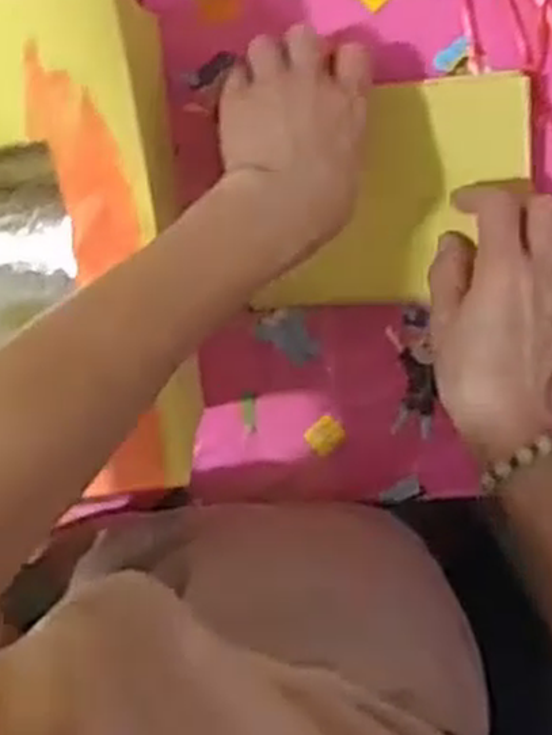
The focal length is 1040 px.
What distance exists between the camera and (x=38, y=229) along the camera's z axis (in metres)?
0.459

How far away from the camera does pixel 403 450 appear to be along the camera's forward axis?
0.626 meters

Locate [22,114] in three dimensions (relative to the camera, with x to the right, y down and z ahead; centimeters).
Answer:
(-10.8, -10.7, 42.8)

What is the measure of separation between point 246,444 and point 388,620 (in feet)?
0.545

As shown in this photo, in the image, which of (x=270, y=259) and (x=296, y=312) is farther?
(x=296, y=312)

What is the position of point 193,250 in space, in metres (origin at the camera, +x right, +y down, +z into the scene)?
(-0.031, -0.044, 0.389)

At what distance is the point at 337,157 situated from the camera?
1.550 ft

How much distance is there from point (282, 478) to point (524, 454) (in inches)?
6.79

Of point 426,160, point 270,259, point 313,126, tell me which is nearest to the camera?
point 270,259

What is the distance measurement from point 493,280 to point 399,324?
0.102 m

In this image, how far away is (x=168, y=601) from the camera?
0.353 meters

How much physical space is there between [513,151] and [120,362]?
313 mm

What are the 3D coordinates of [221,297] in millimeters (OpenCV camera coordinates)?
(-20, -26, 385)

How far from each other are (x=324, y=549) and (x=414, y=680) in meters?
0.081

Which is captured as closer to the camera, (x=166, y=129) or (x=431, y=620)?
(x=431, y=620)

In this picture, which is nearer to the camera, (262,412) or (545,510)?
(545,510)

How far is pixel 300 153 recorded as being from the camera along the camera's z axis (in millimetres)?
465

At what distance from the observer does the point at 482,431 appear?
1.699 ft

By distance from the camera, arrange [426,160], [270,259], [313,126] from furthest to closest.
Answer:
[426,160]
[313,126]
[270,259]

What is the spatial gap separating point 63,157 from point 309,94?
12.5 centimetres

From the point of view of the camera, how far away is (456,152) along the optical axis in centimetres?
57.5

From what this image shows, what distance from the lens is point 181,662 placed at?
12.67 inches

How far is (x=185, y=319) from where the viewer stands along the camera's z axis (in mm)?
375
